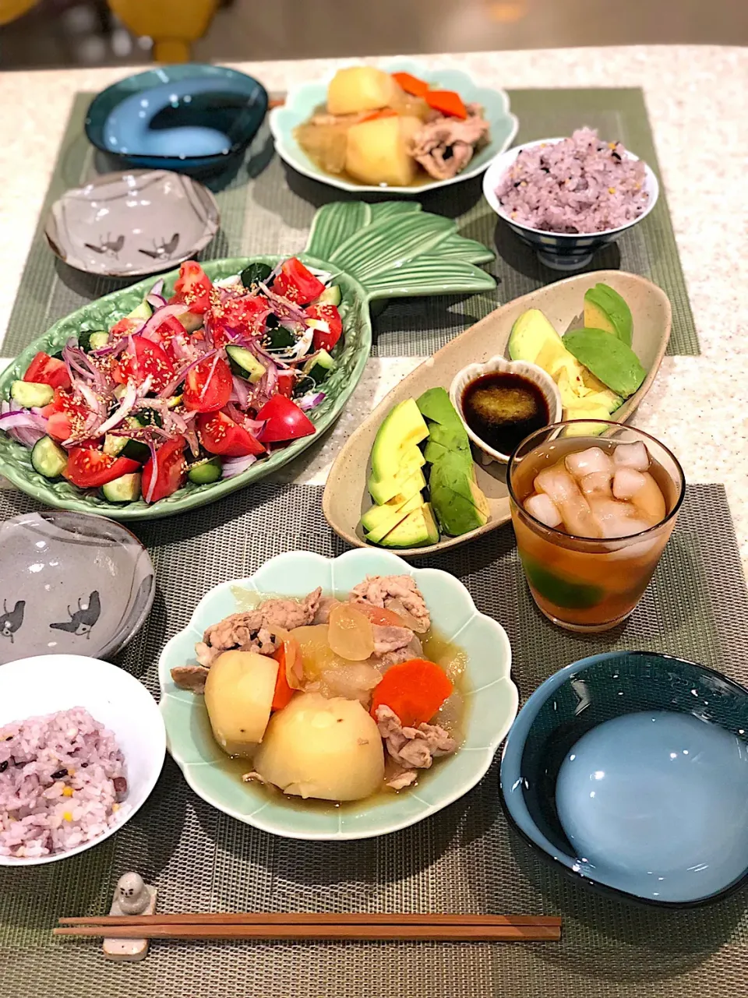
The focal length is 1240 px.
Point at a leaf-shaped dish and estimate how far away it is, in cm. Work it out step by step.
Position in the image: (351, 817)
Edges: (167, 734), (509, 668)
Span in pixels = √((509 - 167)² + (734 - 668)²) = 348 px
Actual span ≈ 16.0 cm
Depth = focal length × actual span / span in pixels = 1240 × 16.0 / 348 = 57.0 cm
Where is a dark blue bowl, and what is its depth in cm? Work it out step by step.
Position in the image: (178, 118)
Edges: (86, 126), (266, 110)
Span in pixels = √((266 - 86)² + (126 - 110)²) = 181 px
Actual span ≈ 13.4 cm
Depth = focal length × actual span / span in pixels = 1240 × 13.4 / 181 = 91.8 cm
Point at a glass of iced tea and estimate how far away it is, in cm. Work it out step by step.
Position in the image: (591, 517)
Edges: (581, 631), (601, 421)
Span in pixels = √((601 - 581)² + (631 - 421)²) = 211 px
Actual span ≈ 10.0 cm
Depth = focal length × actual span / span in pixels = 1240 × 10.0 / 211 = 58.8 cm
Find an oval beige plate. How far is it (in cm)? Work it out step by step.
Position in the image: (478, 351)
Edges: (326, 513), (649, 283)
Span in pixels = √((649 - 326)² + (513 - 283)²) = 397 px
Actual span ≈ 23.1 cm
Depth = focal length × actual span / span in pixels = 1240 × 23.1 / 397 = 72.2 cm
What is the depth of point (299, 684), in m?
0.567
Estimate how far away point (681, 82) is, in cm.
97.0
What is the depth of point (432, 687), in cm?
56.6
